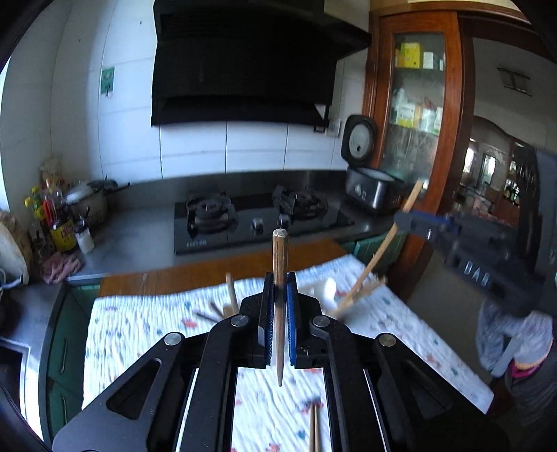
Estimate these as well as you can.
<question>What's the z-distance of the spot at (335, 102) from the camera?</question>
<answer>The depth is 1092 millimeters.</answer>
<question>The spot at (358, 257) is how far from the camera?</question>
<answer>Around 902 millimeters.</answer>
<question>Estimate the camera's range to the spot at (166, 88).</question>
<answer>Its depth is about 660 millimeters.</answer>
